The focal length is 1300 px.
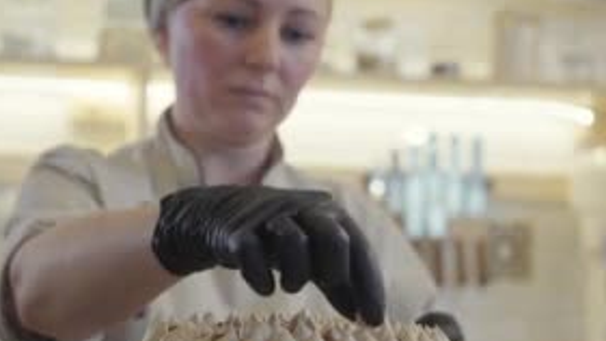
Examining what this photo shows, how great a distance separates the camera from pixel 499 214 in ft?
11.5

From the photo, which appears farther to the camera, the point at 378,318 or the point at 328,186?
the point at 328,186

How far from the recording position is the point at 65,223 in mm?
1156

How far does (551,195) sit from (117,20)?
1.28m

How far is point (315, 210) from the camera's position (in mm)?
894

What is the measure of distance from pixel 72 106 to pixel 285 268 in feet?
8.12

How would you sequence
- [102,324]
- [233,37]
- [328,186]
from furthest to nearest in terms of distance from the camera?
[328,186] → [233,37] → [102,324]

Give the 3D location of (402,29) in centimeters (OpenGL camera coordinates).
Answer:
(25, 36, -333)

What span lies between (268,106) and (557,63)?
193 centimetres

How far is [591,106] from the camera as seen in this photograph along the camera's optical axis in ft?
11.4

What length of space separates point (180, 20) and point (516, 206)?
2.11 meters

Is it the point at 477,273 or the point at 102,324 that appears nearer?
the point at 102,324

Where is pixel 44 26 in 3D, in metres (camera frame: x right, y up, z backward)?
(-0.60, 0.33, -3.01)

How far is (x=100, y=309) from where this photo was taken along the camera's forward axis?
1.15m

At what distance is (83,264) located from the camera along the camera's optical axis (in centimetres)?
110

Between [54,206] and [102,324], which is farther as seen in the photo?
[54,206]

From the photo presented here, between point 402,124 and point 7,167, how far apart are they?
1.06m

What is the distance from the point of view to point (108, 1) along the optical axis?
3040mm

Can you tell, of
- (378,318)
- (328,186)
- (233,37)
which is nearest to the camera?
(378,318)

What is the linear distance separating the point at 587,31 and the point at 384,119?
566mm

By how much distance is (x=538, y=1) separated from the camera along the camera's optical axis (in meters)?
3.55

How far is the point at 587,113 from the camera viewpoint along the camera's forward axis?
3.50m

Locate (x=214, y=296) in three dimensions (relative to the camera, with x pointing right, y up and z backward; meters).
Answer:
(-0.11, -0.15, -1.59)
